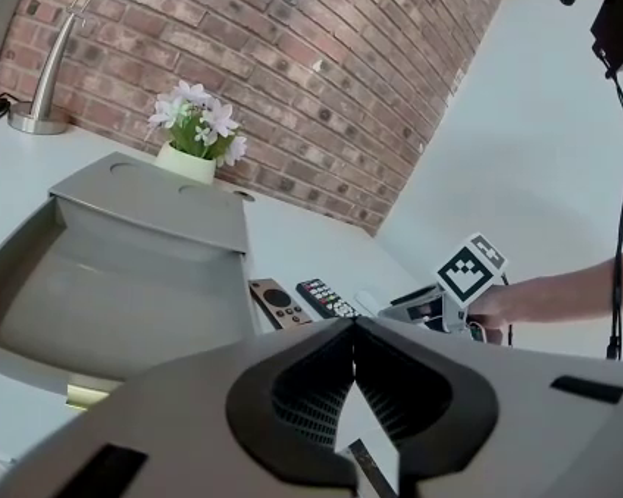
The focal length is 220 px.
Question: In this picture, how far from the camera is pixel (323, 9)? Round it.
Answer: About 0.38 m

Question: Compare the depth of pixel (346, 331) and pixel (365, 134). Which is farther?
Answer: Pixel (365, 134)

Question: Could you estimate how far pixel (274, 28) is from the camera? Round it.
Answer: About 0.39 m

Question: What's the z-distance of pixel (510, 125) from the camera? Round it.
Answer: About 0.48 m

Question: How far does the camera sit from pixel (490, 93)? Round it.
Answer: About 0.52 m

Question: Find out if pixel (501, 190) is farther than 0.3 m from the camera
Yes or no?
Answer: Yes

